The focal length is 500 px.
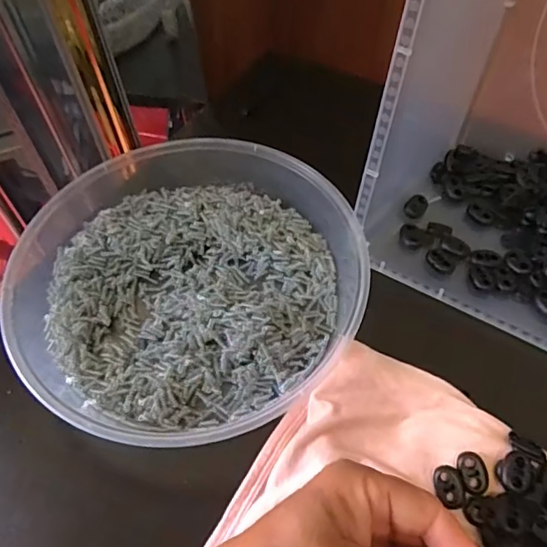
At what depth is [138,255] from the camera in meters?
0.360

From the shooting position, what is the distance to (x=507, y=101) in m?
0.377

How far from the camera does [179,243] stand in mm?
366

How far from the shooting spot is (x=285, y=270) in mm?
359

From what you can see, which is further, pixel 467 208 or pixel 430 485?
pixel 467 208

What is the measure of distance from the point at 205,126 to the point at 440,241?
0.808 feet

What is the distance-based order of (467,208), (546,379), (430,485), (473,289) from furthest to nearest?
(546,379) → (467,208) → (473,289) → (430,485)

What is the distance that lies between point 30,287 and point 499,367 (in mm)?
387

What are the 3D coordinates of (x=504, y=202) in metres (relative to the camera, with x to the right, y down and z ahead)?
(0.175, -0.054, 0.381)

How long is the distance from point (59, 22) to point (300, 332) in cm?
29.2

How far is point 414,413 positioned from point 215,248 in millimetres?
177

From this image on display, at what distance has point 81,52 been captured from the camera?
0.401m

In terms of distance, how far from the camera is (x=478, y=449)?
0.278 meters

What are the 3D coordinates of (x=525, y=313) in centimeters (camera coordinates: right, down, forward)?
(16.6, 2.6, 32.9)

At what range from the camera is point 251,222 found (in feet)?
1.208

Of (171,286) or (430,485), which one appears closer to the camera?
(430,485)

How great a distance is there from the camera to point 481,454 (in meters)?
0.277

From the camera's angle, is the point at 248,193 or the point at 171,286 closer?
the point at 171,286

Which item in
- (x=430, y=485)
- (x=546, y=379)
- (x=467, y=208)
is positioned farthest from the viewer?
(x=546, y=379)

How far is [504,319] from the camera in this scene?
33.0 cm

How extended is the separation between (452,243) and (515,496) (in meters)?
0.174

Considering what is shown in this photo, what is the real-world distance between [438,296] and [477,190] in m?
0.103

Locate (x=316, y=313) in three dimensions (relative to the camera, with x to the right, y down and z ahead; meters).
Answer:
(0.029, 0.027, 0.340)
